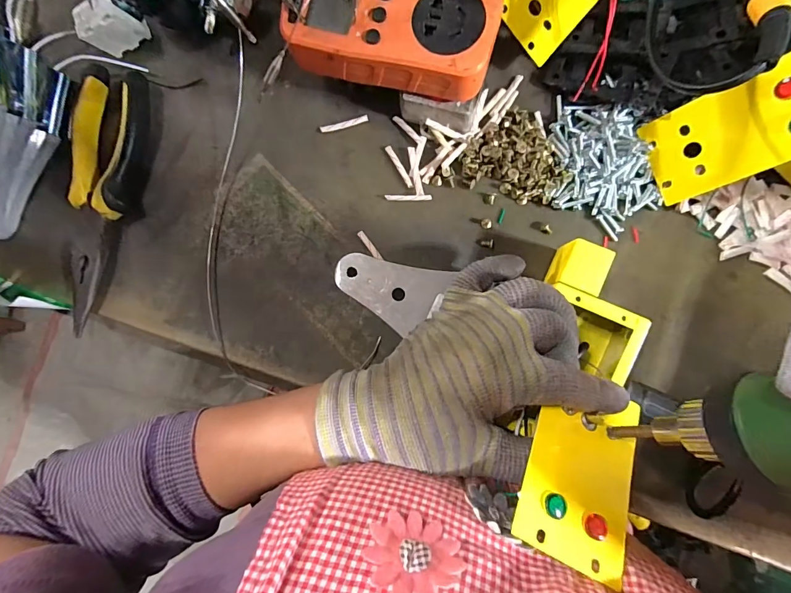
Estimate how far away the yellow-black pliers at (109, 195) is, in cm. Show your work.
Edge pixels: (85, 74), (79, 334)
Real size across the line of sight ~ 19.2 cm
Size in the image = sqrt((85 - 79)**2 + (334 - 74)**2) = 260 px
Focal length ~ 390 px
Depth = focal length * real size / size in the image = 390 * 19.2 / 260 = 28.8 cm
